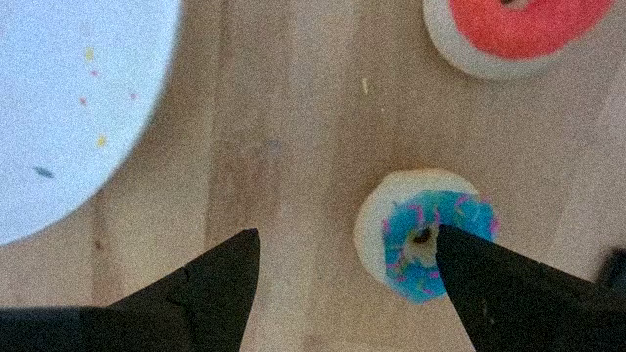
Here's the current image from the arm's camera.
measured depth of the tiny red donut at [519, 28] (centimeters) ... 9.8
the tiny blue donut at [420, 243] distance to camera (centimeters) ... 11.5
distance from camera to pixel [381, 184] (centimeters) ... 12.3
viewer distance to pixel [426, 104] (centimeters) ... 12.8
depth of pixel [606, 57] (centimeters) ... 12.2
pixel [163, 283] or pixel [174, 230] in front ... pixel [163, 283]
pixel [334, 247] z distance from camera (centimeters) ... 14.5
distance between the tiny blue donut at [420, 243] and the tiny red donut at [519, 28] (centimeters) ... 7.7
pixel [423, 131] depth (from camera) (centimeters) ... 13.1
